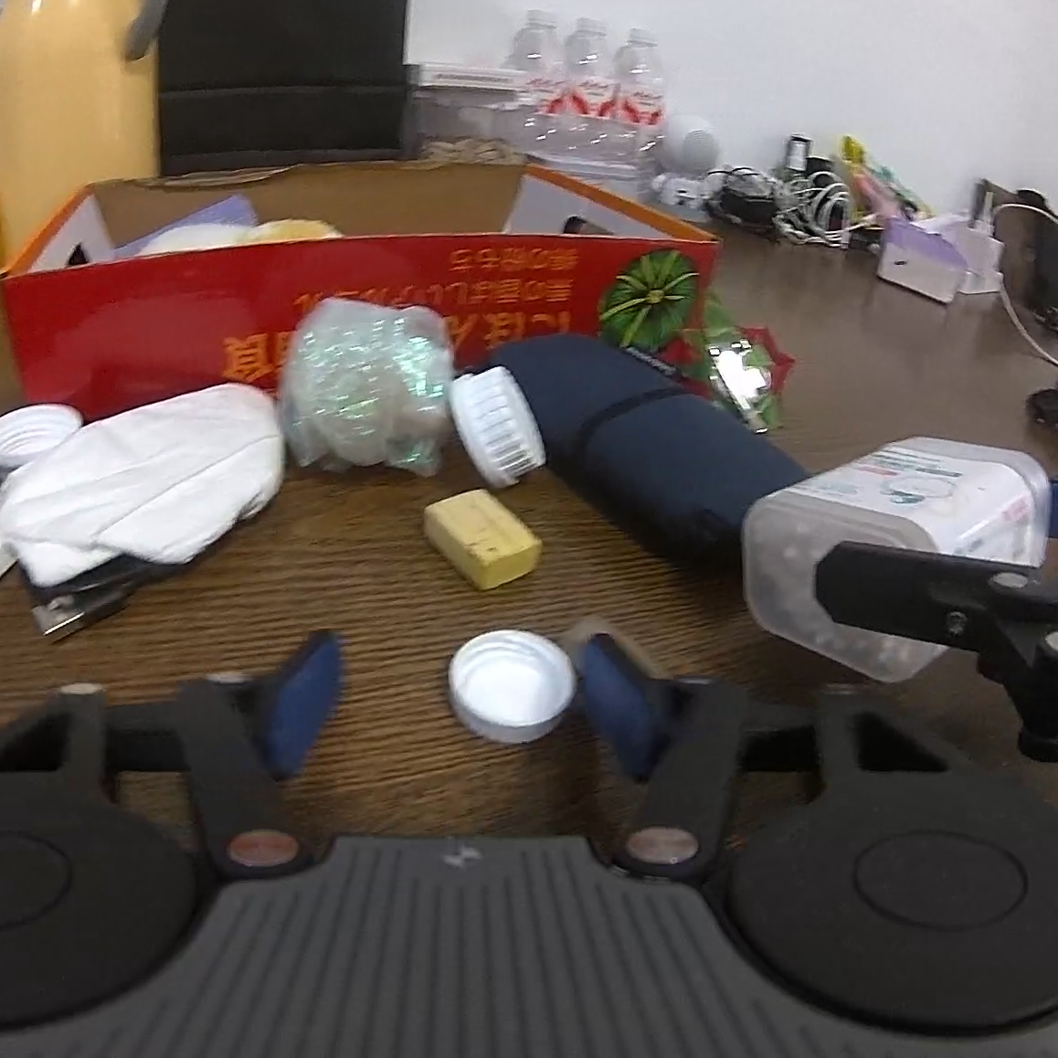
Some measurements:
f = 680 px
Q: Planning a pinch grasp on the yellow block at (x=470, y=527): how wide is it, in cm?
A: 2.4cm
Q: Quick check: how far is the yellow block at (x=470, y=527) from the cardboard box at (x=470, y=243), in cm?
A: 12.6cm
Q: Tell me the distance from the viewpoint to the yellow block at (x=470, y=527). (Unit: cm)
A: 20.1cm
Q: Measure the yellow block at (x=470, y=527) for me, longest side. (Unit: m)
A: 0.034m
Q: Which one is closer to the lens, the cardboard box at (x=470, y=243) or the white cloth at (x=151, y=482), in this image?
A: The white cloth
